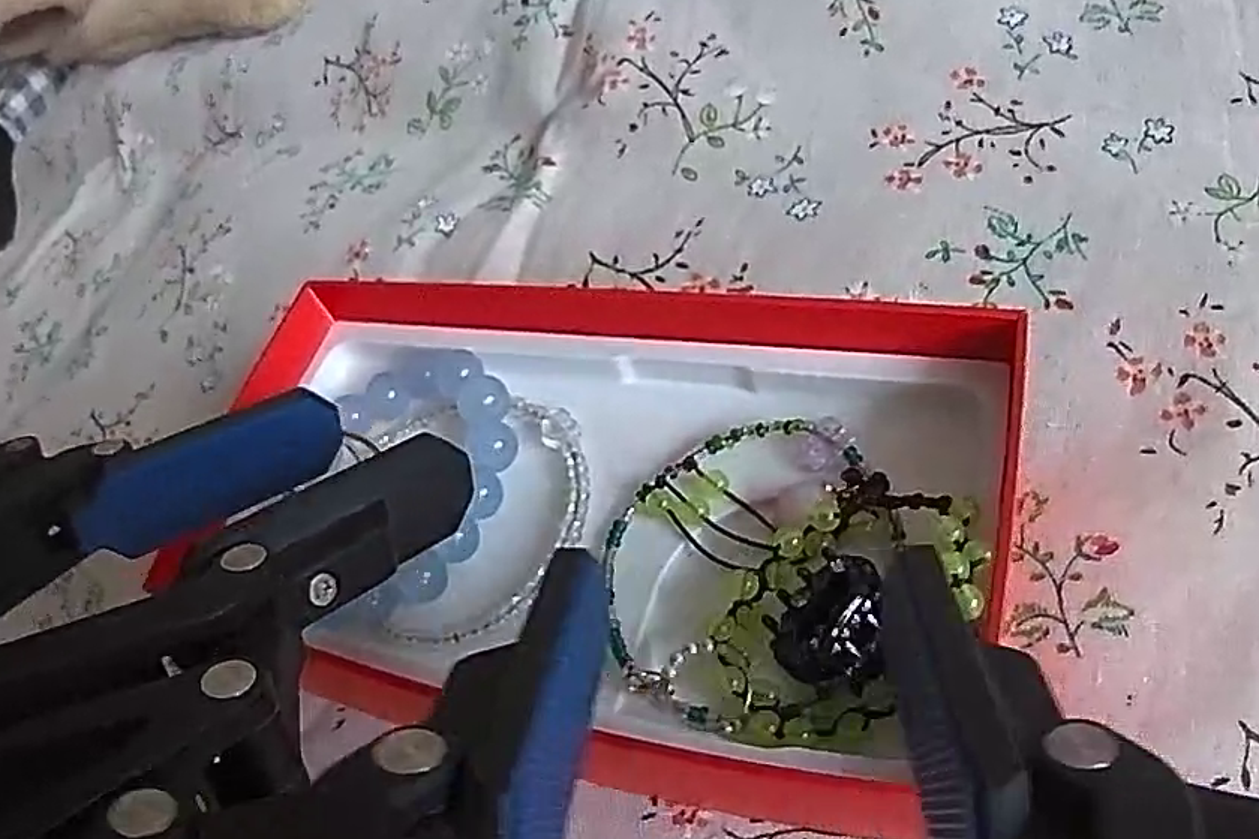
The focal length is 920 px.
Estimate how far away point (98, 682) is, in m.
0.090
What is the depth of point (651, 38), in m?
0.323
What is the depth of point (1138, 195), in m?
0.247
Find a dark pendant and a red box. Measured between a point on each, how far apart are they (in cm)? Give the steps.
Dark pendant: at (823, 637), depth ≈ 15.4 cm
Red box: at (741, 779), depth ≈ 14.0 cm
Gap in the image plane ≈ 2.5 cm
Depth gap = 15.4 − 14.0 = 1.4 cm
Distance = √(gap in the image plane² + depth gap²) = √(2.5² + 1.4²) = 2.9 cm
